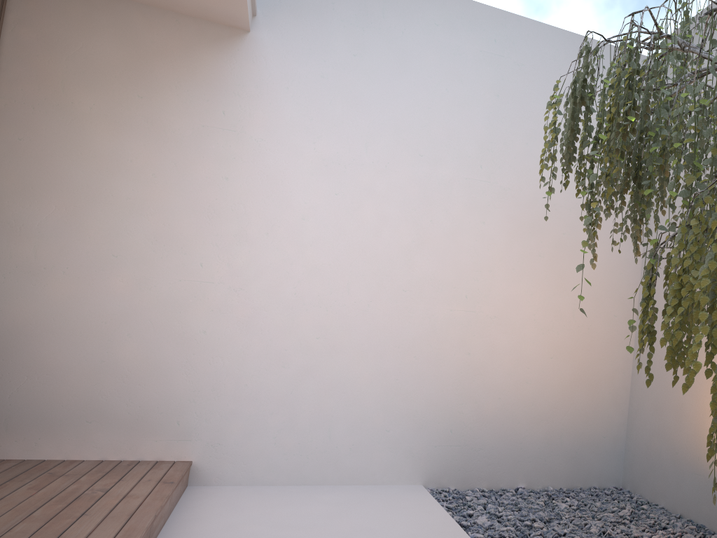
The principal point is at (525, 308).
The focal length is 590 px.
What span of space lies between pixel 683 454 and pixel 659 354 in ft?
2.30

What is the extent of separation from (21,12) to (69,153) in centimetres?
73

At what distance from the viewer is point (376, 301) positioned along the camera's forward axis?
3.65 meters

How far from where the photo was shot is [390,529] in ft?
9.16

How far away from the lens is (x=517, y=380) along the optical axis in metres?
4.00

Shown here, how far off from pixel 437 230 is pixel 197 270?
1395 mm

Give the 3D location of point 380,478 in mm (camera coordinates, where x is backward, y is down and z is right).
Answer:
(-3634, 1044, -867)

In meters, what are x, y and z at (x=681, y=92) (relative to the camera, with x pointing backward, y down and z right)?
(-2.31, -0.85, 0.60)

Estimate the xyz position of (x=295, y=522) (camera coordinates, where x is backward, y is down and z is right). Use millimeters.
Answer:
(-2785, 1009, -1061)

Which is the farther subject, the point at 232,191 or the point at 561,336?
the point at 561,336

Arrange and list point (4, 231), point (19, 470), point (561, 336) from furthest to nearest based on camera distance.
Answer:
point (561, 336), point (4, 231), point (19, 470)

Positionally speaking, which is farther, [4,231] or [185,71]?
[185,71]

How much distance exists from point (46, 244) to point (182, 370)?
0.92 m

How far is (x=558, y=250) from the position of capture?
4.15 meters

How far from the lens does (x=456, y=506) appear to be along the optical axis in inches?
135

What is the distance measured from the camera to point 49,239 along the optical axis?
9.94ft

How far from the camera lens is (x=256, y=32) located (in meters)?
3.43

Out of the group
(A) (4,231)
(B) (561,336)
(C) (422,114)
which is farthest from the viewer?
(B) (561,336)

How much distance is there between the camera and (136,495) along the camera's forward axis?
99.4 inches

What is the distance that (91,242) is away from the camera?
310cm

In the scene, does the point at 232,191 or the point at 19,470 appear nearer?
the point at 19,470

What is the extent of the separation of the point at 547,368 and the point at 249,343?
189cm

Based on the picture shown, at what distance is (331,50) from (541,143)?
1468 mm
